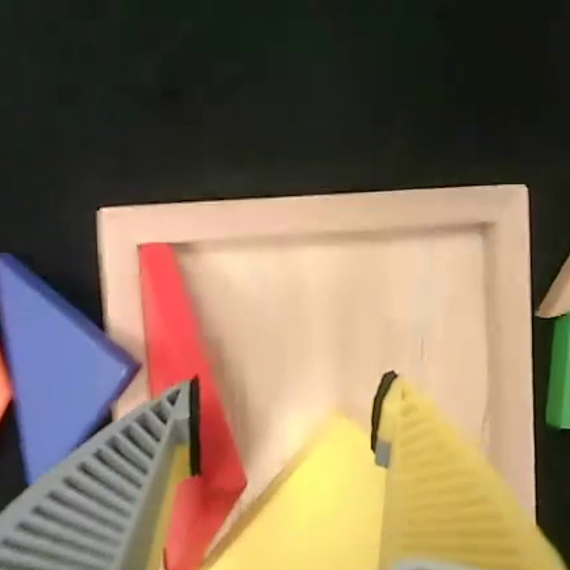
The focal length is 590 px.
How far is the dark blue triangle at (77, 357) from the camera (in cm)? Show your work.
Actual size ~ 3.0 cm
Edge pixels: (10, 369), (121, 350)
Size in pixels = sqrt((121 - 10)**2 + (369 - 350)**2) = 113 px
Distance from the camera = focal length * actual size / size in pixels = 590 * 3.0 / 113 = 15.7 cm
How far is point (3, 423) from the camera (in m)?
0.16
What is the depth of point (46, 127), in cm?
15.9
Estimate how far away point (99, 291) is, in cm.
16.3
